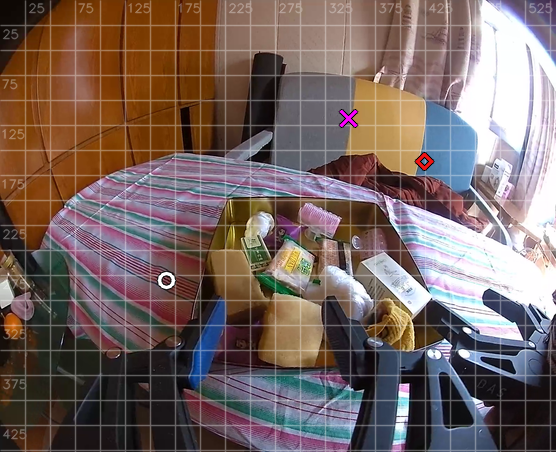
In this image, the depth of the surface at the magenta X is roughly 0.849 m.
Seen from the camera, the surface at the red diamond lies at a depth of 0.808 m.
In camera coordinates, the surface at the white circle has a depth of 0.283 m.
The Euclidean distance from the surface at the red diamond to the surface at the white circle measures 1.144 m.
